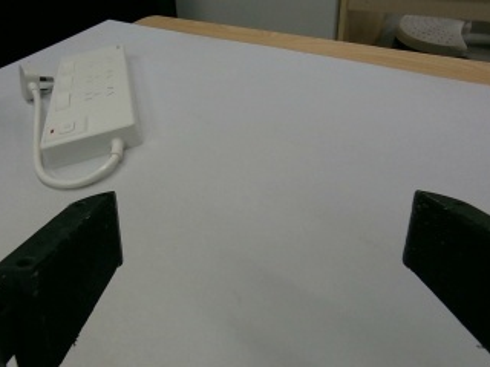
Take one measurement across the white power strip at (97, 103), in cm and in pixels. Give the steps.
Actual size ≈ 8.5 cm
Edges: (47, 113), (131, 97)
Size in pixels = √((131 − 47)² + (113 − 97)²) = 86 px
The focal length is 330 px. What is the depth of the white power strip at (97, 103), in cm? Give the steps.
Depth = focal length × actual size ÷ size in pixels = 330 × 8.5 ÷ 86 = 32.6 cm
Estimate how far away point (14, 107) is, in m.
0.41
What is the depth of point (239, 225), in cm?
23.0
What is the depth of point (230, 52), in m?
0.44
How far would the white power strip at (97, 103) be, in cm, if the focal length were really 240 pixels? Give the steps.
Depth = focal length × actual size ÷ size in pixels = 240 × 8.5 ÷ 86 = 23.7 cm
